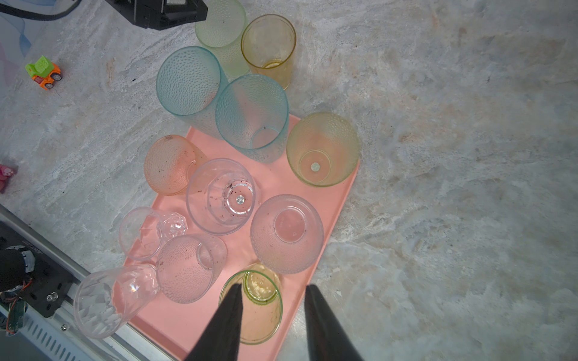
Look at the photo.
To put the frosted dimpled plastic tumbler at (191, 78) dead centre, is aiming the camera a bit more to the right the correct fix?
no
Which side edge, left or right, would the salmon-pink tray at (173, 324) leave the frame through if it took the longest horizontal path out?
right
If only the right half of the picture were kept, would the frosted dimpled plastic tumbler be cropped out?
yes
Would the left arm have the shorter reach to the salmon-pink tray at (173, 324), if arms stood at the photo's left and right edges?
yes
